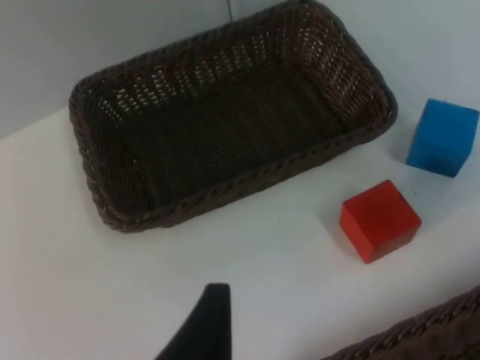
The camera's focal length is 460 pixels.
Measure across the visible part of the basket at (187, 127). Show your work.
Physical span ≈ 29.4 cm
Edge pixels: (84, 168), (367, 58)
Span in pixels = √((367 − 84)² + (168 − 58)²) = 304 px
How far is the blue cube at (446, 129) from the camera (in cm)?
44.0
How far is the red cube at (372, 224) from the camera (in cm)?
42.0
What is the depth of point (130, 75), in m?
0.488
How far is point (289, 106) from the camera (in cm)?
51.0
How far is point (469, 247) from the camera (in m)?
0.428
